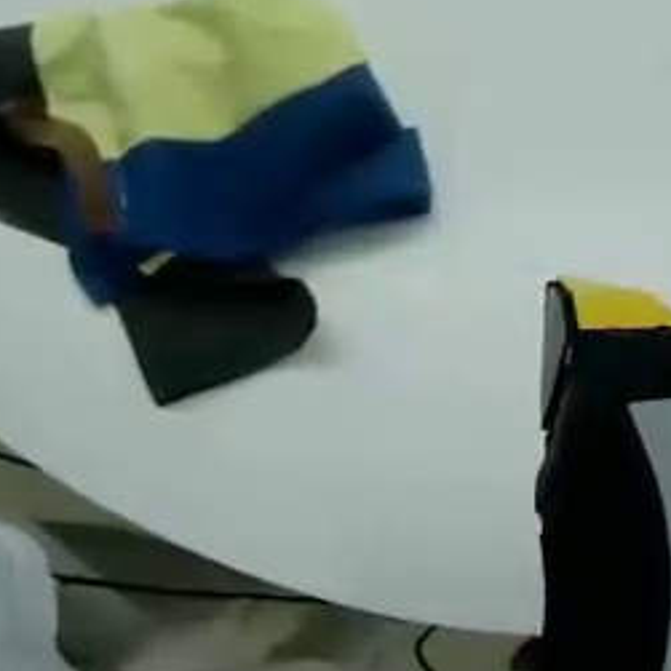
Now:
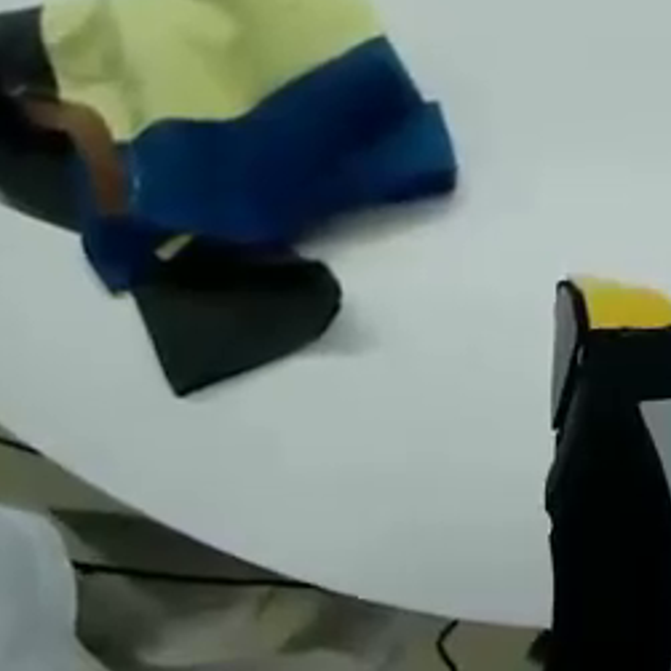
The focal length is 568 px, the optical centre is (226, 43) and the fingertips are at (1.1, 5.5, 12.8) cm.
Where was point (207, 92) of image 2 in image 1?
[193, 114]
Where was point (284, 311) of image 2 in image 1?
[263, 326]
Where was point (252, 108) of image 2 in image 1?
[236, 130]
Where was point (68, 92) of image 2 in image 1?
[57, 109]
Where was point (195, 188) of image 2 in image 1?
[180, 206]
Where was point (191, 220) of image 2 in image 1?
[175, 238]
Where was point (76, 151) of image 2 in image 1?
[64, 167]
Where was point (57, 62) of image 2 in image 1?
[47, 80]
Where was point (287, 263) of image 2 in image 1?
[266, 280]
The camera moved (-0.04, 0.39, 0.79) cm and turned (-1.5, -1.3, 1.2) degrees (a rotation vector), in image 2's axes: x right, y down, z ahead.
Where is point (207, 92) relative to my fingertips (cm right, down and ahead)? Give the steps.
In image 1: (193, 114)
Lens distortion: small
Corrected for the turn = (193, 114) rotated by (1.5, 1.3, -1.2) degrees = (207, 99)
Disparity in y = 99 - 92 = 7 px, too small to triangulate
Estimated depth ≈ 25.4 cm
Right of the camera = (x - centre x) · depth / focal length = (207 - 226) · 25.4 / 568 = -0.8 cm
Down from the camera = (y - centre y) · depth / focal length = (92 - 43) · 25.4 / 568 = 2.2 cm
Offset = (right, down, depth) - fingertips = (-0.8, 2.2, 25.4) - (1.1, 5.5, 12.8) = (-1.9, -3.3, 12.6) cm
Between the fingers? no
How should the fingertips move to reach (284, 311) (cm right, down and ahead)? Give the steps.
In image 1: (263, 326)
Lens distortion: too large to triangulate
Estimated depth ≈ 20.0 cm
Right of the camera ≈ 2.2 cm
Down from the camera ≈ 10.3 cm
Offset = (right, down, depth) - fingertips = (2.2, 10.3, 20.0) - (1.1, 5.5, 12.8) = (1.1, 4.8, 7.2) cm
Between the fingers? no
